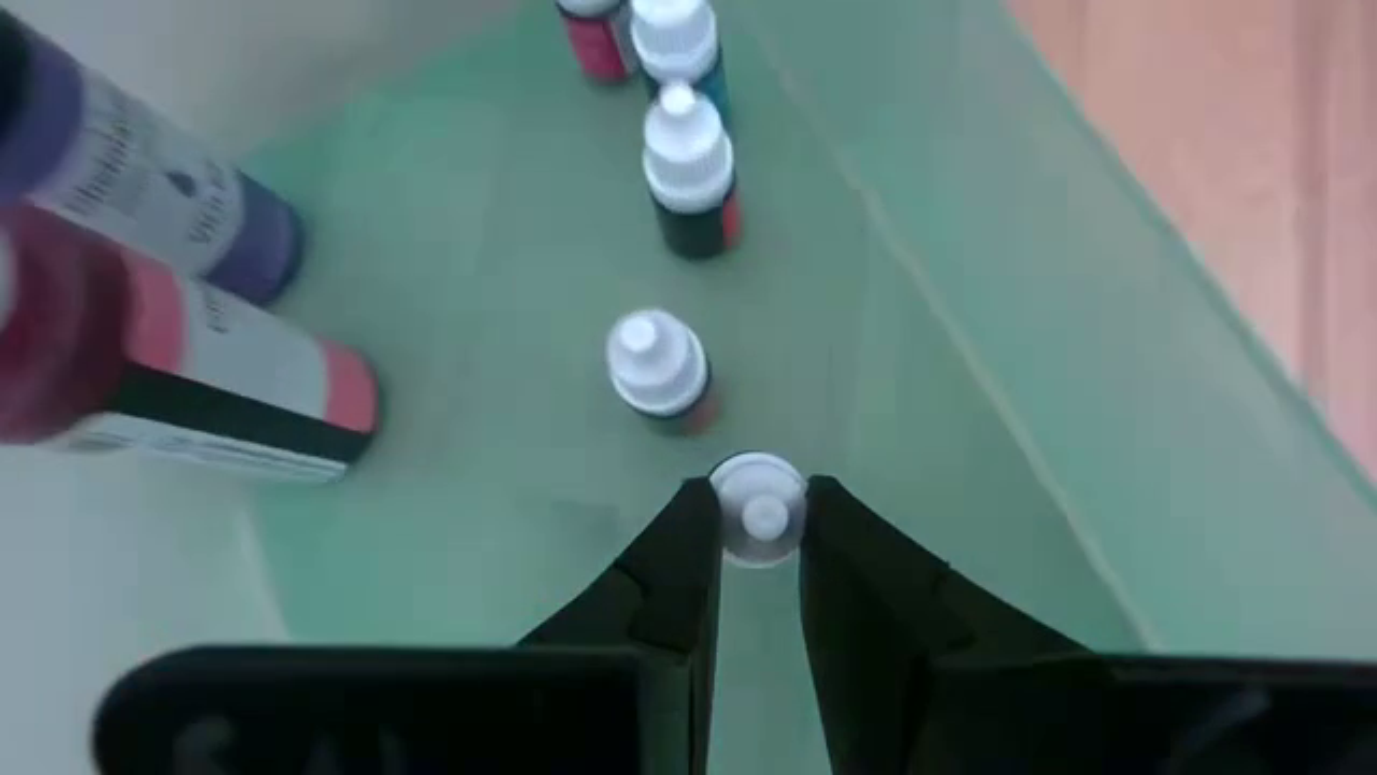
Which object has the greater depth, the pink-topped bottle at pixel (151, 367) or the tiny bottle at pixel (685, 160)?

the tiny bottle

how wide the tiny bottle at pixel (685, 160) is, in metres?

0.017 metres

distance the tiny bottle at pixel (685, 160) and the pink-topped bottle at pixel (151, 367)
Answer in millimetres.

93 millimetres

